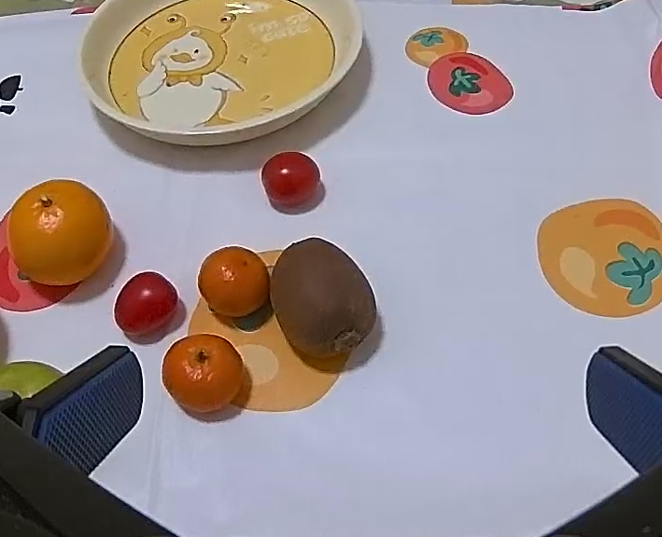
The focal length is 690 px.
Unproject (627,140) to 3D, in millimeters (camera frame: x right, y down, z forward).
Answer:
(202, -84, 437)

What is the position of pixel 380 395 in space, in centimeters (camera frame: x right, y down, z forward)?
(2.4, 6.4, 34.6)

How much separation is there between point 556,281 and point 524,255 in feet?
0.080

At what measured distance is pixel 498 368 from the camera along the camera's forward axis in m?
0.352

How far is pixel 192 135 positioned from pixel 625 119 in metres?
0.291

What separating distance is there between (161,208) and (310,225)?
0.092 metres

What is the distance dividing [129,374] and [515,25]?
46.6 cm

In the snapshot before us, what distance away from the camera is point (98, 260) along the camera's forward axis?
1.218 ft

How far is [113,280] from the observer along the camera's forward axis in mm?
386

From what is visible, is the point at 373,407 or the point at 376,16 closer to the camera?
the point at 373,407

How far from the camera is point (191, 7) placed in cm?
51.0

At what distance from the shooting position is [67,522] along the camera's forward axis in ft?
0.215

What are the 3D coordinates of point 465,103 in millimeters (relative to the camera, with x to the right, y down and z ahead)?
(91, -111, 457)

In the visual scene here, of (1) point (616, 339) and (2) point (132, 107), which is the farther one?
(2) point (132, 107)

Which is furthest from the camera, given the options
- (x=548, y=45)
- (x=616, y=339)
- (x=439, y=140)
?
(x=548, y=45)

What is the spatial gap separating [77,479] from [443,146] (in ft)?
1.281

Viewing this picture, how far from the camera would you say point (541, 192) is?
414 mm

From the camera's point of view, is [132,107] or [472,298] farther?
[132,107]

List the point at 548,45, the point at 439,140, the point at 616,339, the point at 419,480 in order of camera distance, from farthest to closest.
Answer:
1. the point at 548,45
2. the point at 439,140
3. the point at 616,339
4. the point at 419,480

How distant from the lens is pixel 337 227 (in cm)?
40.4

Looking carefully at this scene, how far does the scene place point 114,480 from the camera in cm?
32.1

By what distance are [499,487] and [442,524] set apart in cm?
3.3

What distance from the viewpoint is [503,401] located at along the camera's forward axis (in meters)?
0.342
